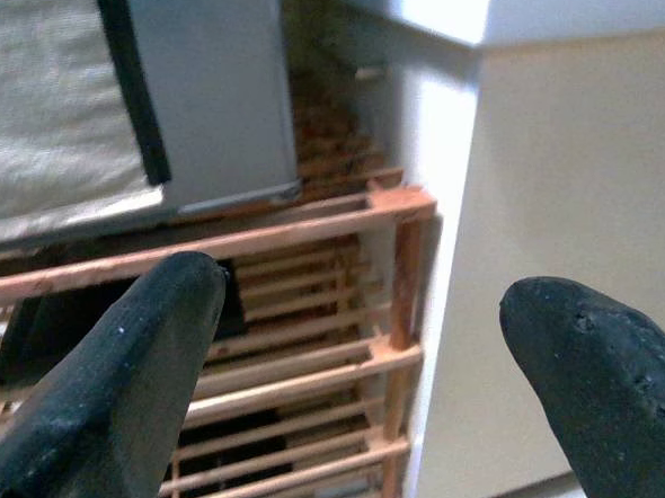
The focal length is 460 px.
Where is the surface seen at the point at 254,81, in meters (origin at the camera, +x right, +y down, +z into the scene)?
(-0.054, -0.115, 0.314)

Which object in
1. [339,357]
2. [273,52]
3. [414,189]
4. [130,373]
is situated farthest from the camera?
[339,357]

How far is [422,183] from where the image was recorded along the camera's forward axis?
0.403 meters

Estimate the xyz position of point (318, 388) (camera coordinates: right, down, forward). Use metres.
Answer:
(-0.016, 0.160, 0.524)

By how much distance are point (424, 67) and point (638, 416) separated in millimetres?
332

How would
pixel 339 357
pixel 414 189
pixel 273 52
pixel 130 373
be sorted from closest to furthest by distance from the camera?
pixel 130 373
pixel 273 52
pixel 414 189
pixel 339 357

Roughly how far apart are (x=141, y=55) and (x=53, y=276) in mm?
176

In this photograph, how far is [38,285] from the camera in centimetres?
33.8

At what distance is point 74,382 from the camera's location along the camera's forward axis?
6.0 cm

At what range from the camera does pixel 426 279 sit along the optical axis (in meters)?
0.444

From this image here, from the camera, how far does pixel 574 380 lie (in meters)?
0.078

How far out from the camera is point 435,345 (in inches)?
19.13

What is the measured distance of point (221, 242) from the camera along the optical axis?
0.367m

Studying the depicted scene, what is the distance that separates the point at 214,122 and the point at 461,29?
6.86 inches

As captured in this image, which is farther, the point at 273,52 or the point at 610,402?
the point at 273,52

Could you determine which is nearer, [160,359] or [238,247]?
[160,359]

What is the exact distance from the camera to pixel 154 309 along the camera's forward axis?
7.3cm

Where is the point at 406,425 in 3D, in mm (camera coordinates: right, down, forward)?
(100, 239, 618)

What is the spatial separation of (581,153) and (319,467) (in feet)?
1.733

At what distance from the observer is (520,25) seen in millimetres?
282

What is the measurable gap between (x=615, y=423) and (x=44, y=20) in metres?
0.315

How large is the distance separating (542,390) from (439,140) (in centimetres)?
29.8

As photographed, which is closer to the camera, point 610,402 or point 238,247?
point 610,402
